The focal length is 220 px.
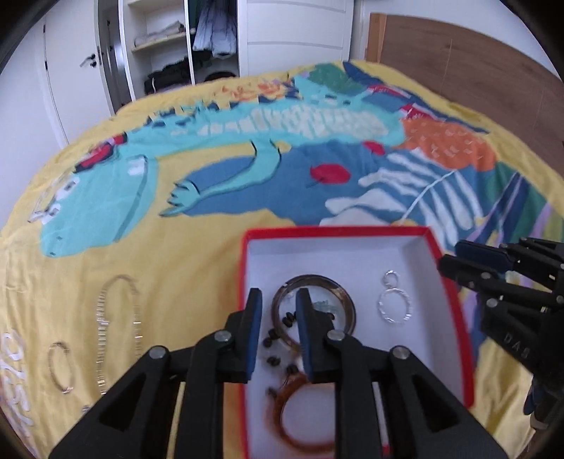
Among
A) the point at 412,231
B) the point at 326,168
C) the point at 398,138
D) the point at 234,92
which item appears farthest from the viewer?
the point at 234,92

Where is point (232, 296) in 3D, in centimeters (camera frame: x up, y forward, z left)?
(-5.4, 19.3, 4.4)

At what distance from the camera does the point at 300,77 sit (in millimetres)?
692

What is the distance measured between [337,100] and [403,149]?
339 mm

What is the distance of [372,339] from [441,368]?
3.52 inches

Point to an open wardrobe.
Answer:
(183,46)

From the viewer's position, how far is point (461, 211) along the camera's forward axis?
0.259 metres

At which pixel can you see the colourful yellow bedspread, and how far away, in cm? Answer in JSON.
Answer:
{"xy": [197, 268], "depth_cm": 21.0}

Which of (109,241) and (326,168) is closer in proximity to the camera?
(109,241)

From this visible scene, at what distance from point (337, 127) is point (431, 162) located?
21.5 cm

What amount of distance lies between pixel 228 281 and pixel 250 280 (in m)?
0.022

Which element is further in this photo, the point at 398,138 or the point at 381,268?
the point at 398,138

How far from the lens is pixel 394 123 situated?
43.3 centimetres

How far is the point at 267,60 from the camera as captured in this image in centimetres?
95.8

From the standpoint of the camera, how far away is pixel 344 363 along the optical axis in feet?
0.204

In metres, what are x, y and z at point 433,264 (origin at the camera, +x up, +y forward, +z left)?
(-0.029, 0.192, -0.168)

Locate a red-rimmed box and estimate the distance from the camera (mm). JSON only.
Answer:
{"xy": [455, 304], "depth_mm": 154}

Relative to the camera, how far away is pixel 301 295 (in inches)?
4.38

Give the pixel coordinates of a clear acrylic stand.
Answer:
(56, 198)

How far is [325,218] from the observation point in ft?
0.819

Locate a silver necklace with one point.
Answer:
(102,325)

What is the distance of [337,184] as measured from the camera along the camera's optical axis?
29.5 centimetres

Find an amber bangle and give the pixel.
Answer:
[278,413]
